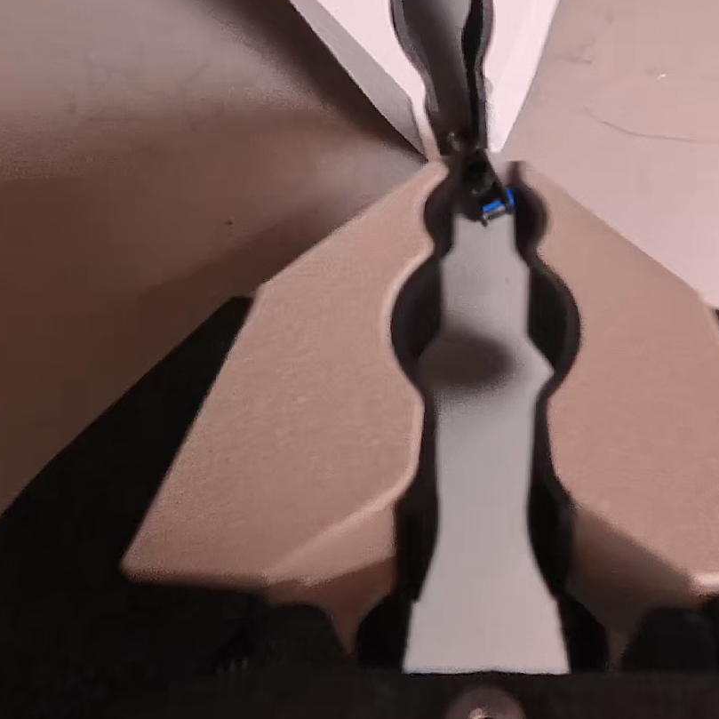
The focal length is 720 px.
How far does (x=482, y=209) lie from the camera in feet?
0.517

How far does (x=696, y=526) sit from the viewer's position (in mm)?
66

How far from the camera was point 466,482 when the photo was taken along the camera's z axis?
170mm

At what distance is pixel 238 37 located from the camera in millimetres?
165

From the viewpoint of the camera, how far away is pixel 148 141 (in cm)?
17.1

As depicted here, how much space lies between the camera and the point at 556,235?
103 mm

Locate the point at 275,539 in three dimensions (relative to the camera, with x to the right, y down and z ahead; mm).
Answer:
(-6, 16, 73)

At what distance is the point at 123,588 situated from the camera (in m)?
0.072

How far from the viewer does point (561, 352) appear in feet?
0.305

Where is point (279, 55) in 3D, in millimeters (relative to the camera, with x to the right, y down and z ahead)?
(-17, -72, 164)

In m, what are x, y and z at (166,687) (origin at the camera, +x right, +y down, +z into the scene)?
(-0.013, 0.024, 0.065)

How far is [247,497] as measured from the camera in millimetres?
77
